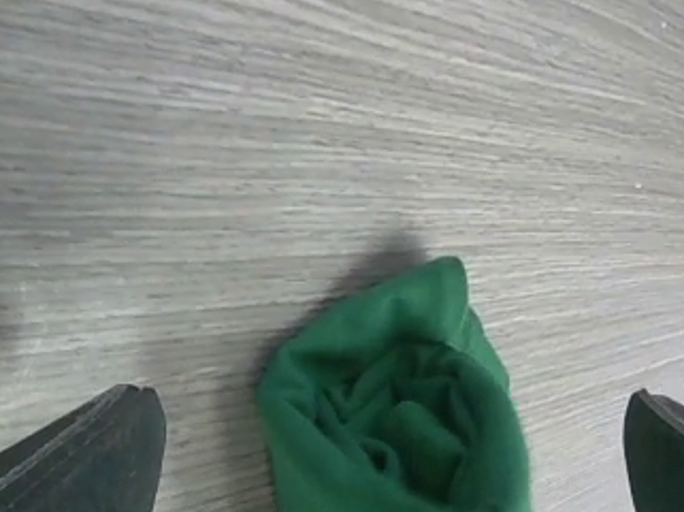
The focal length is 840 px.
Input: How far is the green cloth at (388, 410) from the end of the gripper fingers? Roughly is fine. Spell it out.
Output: Seven centimetres
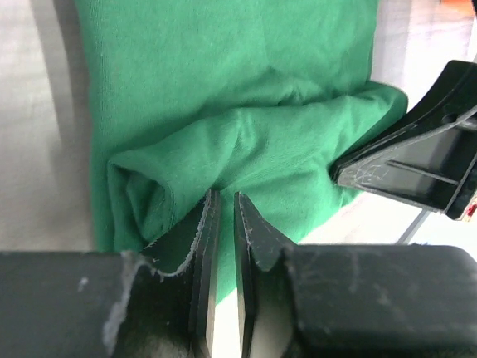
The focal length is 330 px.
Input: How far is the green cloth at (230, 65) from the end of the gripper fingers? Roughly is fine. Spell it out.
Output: Seven centimetres
